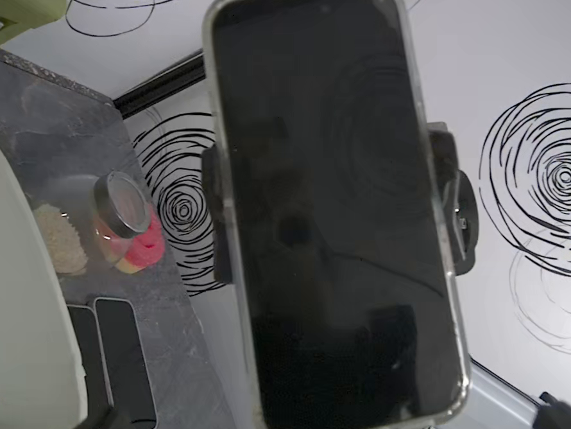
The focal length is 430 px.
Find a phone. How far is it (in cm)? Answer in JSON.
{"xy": [334, 215], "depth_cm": 15.4}
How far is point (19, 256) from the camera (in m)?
0.34
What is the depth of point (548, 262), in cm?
73.1
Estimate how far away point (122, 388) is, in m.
0.47
